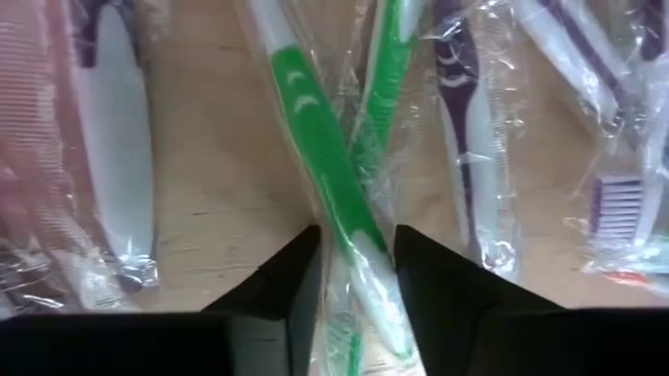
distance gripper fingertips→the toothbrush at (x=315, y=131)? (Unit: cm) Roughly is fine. The straight-line distance between the gripper tips and the toothbrush at (x=315, y=131) is 4 centimetres.
